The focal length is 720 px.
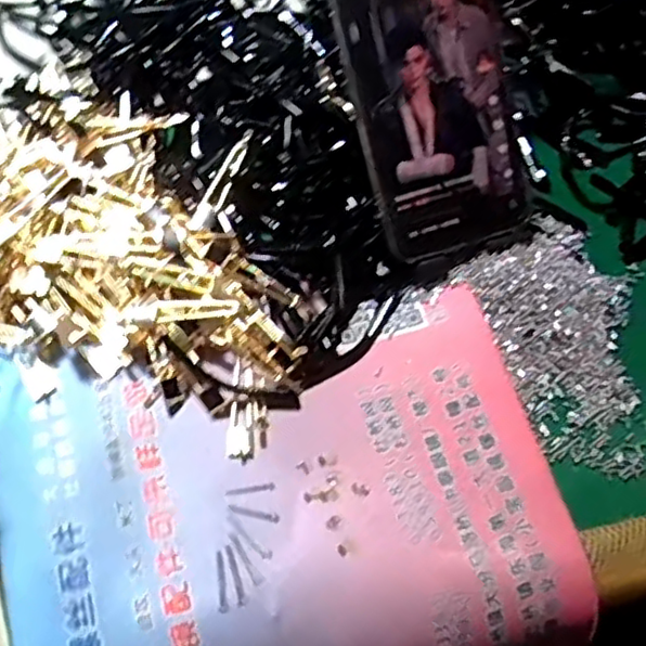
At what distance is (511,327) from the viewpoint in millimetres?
376

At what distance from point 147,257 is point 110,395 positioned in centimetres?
7.0

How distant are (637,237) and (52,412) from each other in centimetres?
32.3

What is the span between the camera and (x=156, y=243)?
354mm

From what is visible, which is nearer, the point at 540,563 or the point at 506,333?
the point at 540,563

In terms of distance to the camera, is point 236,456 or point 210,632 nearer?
point 210,632

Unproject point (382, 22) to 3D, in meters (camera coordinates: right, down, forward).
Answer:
(0.027, -0.143, 0.348)

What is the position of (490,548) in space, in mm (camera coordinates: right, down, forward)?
(76, 103, 339)

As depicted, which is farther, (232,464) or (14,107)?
(14,107)

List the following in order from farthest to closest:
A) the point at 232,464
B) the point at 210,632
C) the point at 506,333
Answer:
the point at 506,333
the point at 232,464
the point at 210,632

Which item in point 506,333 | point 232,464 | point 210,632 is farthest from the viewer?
point 506,333

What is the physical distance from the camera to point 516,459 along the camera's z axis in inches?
13.97

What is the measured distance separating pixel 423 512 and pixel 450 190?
0.519ft

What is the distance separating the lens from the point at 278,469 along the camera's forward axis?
0.341 metres

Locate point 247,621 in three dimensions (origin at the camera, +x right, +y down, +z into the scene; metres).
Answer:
(-0.033, 0.129, 0.309)

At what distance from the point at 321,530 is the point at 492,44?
246 mm

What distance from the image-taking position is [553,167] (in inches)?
16.61

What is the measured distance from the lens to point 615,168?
41.6 centimetres

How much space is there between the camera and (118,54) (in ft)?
1.379

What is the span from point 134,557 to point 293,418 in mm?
97

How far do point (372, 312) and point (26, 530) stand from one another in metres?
0.197

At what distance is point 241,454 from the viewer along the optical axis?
33.9 cm

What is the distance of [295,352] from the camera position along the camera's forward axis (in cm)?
35.2
